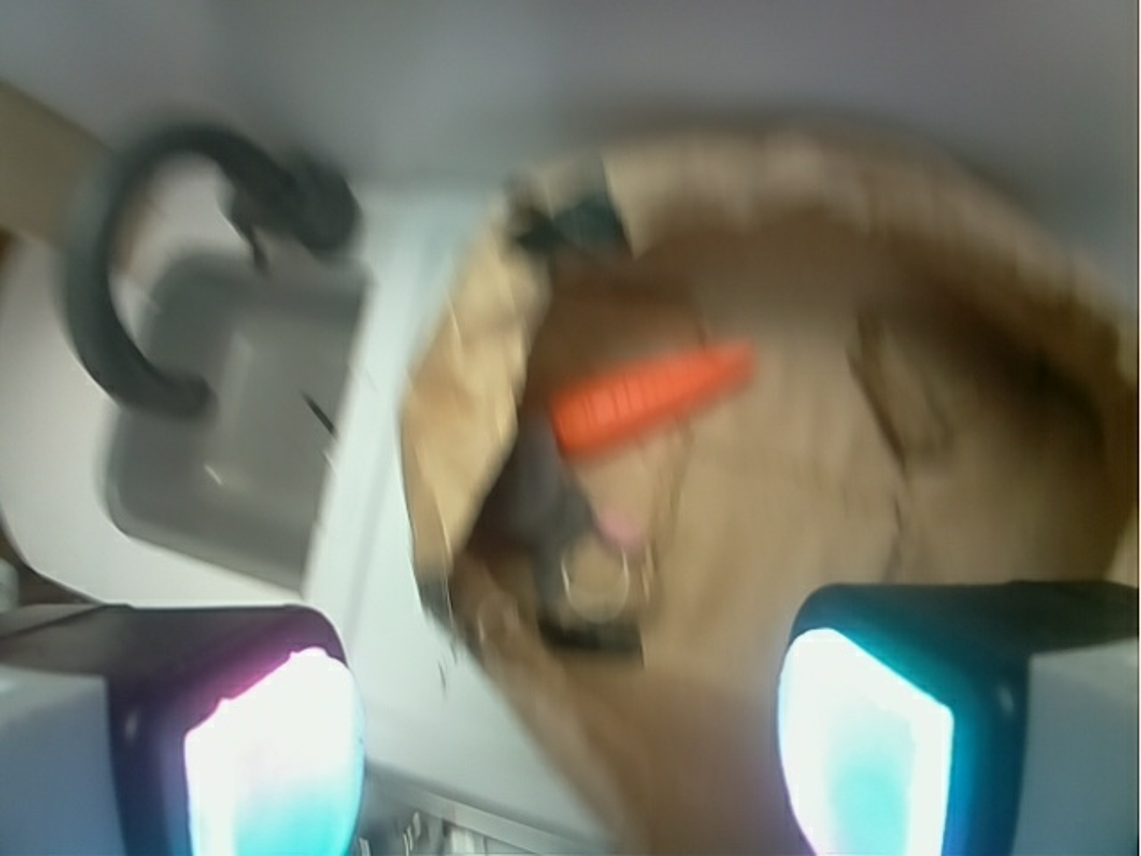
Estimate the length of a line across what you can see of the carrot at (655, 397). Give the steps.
Actual size ≈ 3.3 cm
Edges: (641, 363), (666, 424)
Size in pixels = √((666 − 641)² + (424 − 363)²) = 66 px
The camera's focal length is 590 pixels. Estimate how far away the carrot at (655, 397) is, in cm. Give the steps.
Distance from the camera = focal length × actual size / size in pixels = 590 × 3.3 / 66 = 29.5 cm
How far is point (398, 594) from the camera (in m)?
0.319
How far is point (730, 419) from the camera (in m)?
0.288
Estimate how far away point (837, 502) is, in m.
0.276
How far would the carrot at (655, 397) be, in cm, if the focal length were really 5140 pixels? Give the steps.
Distance from the camera = focal length × actual size / size in pixels = 5140 × 3.3 / 66 = 257.0 cm
